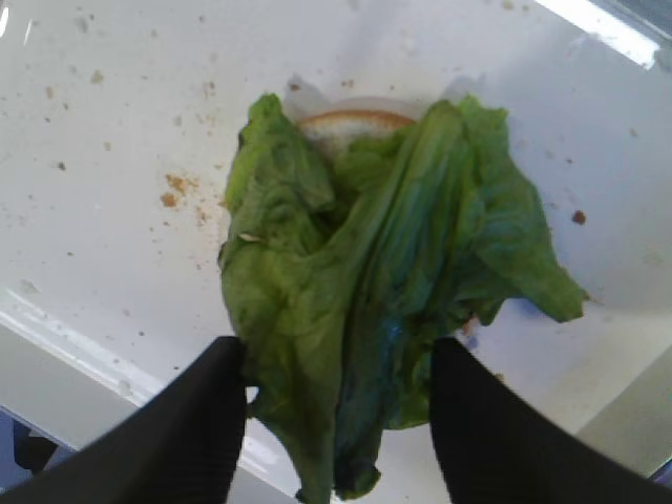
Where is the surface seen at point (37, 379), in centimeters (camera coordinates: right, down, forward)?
(-11.9, 5.6, 20.3)

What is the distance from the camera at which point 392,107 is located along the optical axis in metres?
0.152

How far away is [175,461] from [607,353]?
0.144 m

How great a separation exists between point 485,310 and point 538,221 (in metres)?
0.028

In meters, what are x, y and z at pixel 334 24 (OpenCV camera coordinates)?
(-0.001, -0.060, 0.147)

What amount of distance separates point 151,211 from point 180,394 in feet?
0.338

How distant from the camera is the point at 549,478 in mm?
66

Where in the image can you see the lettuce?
(368, 273)

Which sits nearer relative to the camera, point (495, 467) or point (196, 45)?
point (495, 467)

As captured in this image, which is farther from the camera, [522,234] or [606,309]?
[606,309]

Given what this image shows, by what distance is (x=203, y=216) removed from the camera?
0.576ft

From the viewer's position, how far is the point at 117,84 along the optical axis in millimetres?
165

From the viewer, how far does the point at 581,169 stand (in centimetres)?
14.9

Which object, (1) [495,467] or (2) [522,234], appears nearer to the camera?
(1) [495,467]

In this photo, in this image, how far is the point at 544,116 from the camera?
14.6 centimetres

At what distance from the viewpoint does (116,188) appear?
17.8cm

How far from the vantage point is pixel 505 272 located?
0.134 meters

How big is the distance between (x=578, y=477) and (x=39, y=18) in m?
0.185
